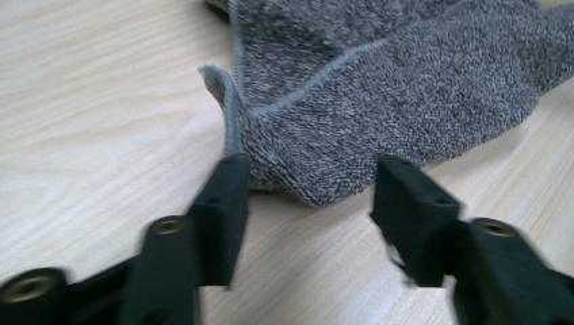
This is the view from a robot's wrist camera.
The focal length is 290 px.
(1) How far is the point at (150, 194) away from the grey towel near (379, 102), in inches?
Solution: ~5.0in
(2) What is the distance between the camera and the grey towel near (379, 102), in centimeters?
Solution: ~16.2cm
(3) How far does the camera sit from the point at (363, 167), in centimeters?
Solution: ~13.5cm
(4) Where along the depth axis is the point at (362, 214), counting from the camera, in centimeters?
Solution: ~14.3cm
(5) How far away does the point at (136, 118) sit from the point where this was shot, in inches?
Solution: ~5.9in
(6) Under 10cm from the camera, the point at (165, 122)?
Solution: no
